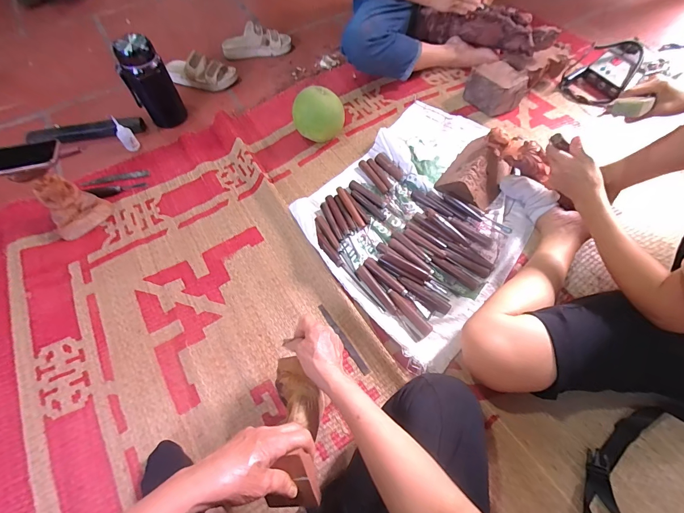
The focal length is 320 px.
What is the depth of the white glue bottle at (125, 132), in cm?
86.3
